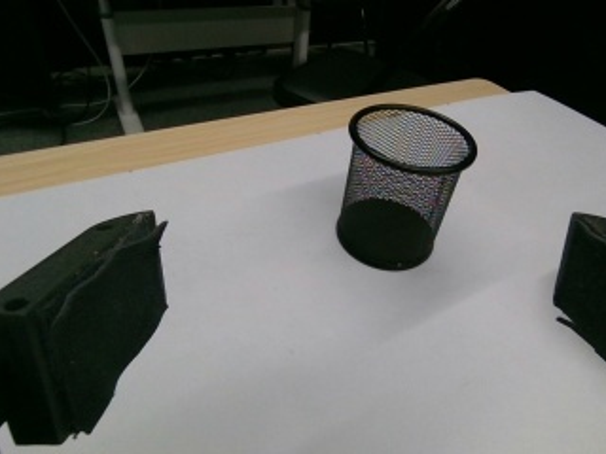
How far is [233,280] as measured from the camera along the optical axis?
0.986 feet

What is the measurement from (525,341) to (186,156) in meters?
0.357

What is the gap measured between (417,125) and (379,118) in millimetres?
32

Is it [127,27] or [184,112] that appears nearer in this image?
[127,27]

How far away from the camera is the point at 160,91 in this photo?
73.18 inches

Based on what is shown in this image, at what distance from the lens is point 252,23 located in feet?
5.431

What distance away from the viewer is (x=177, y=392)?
0.781ft

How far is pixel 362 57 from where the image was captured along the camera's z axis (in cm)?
122.5

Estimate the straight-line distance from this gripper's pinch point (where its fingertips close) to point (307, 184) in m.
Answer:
0.285

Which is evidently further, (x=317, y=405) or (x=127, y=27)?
(x=127, y=27)

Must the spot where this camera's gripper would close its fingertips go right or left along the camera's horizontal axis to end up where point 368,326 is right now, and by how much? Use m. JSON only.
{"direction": "right", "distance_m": 0.027}

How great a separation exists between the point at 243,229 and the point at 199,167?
9.7 cm

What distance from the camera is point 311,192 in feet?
1.262

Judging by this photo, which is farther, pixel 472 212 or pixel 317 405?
pixel 472 212

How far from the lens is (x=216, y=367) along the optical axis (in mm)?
250

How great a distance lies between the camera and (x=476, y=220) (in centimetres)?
37.1

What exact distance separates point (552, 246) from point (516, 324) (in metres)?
0.108

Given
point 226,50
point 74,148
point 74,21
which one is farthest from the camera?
point 226,50

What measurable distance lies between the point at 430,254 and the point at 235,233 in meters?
0.159

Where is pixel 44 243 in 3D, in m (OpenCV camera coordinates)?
(-0.188, 0.012, 0.314)

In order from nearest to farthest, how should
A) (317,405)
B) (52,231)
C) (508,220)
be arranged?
(317,405) → (52,231) → (508,220)

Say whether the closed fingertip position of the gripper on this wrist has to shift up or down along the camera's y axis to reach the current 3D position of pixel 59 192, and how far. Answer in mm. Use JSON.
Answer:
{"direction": "up", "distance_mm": 31}

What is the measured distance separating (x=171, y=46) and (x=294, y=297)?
156.4 centimetres

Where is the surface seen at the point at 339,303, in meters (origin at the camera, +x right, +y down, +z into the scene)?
(0.027, 0.055, 0.291)

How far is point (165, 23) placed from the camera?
1.520 m

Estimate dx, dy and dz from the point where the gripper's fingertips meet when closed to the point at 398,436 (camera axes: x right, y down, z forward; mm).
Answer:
(36, 116, 116)

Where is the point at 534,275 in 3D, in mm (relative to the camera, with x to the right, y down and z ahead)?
(192, 40, 325)
